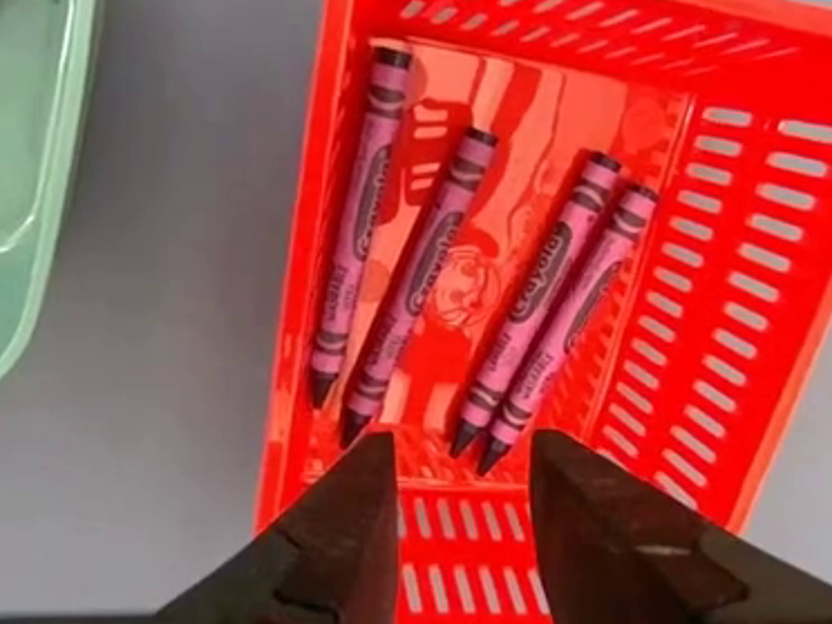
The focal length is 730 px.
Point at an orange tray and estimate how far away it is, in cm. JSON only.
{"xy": [748, 90], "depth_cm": 16.5}
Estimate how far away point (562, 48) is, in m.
0.163
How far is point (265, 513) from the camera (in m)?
0.147
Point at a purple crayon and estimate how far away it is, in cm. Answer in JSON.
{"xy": [390, 61], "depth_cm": 15.9}
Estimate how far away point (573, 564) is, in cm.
8.7
